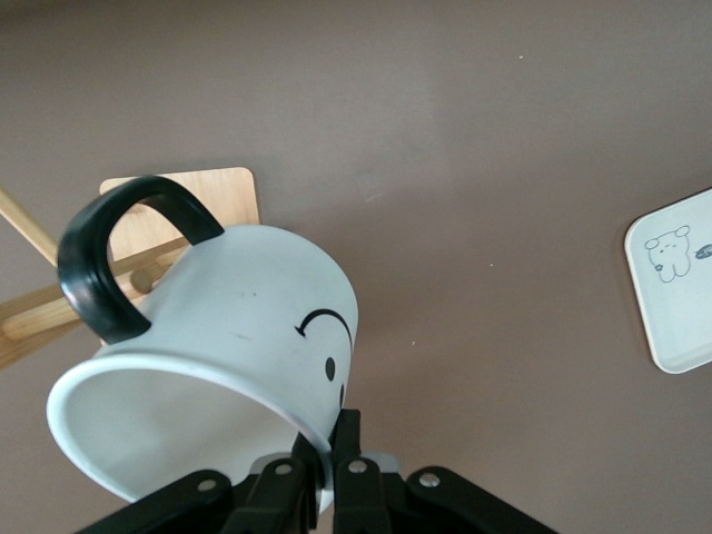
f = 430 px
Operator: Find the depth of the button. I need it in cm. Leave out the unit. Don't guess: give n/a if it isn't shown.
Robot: n/a
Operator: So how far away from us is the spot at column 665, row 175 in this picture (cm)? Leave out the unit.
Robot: 51.0
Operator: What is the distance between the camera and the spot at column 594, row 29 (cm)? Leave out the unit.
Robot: 46.9
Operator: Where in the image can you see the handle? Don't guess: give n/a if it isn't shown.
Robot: column 86, row 258
